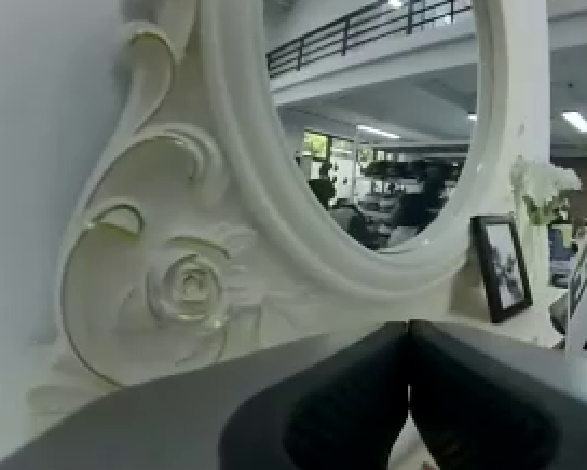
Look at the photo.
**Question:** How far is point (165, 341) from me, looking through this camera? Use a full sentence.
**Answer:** Point (165, 341) sits 25.7 centimetres from the camera.

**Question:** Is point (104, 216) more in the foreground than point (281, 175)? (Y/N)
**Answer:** Y.

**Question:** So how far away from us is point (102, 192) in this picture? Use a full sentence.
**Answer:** From the viewpoint of this photo, point (102, 192) is 22.4 centimetres away.

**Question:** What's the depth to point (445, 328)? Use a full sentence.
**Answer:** Looking through the camera, point (445, 328) is about 9.4 centimetres away.

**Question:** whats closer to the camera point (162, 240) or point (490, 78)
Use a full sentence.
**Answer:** Out of point (162, 240) and point (490, 78), closest to the camera is point (162, 240).

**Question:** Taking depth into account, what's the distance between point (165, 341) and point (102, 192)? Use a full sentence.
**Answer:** The Euclidean distance from point (165, 341) to point (102, 192) measures 11.5 centimetres.

